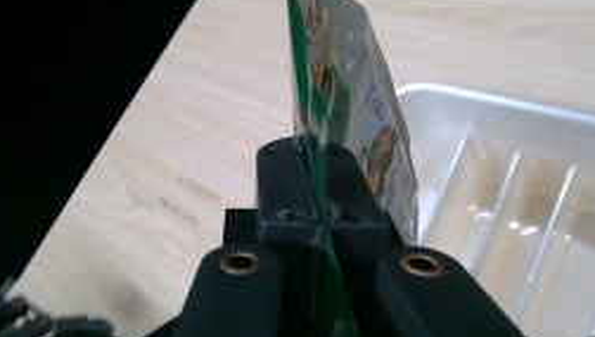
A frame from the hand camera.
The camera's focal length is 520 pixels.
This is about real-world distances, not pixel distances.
Based on this photo, what's the distance between the point at 508,293 and the point at 496,176? Use a full sentence.
The 3D distance between the point at 508,293 and the point at 496,176 comes to 64mm.
How far is the point at 93,281 away from the point at 155,186? Use a full sentence.
The 3D distance between the point at 93,281 and the point at 155,186 comes to 97mm.
the depth at the point at 508,293? Use a full sentence.
In camera coordinates, the point at 508,293 has a depth of 293mm.
